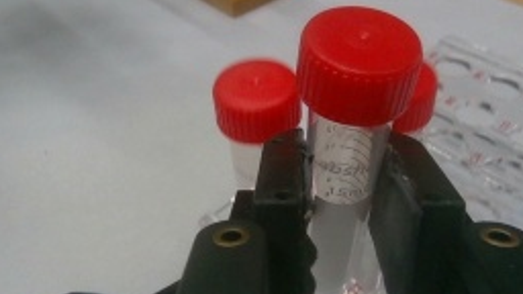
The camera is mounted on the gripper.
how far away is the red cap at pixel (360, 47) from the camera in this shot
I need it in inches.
Approx. 2.3 in.
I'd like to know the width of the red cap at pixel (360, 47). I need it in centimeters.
Approx. 1.6 cm.
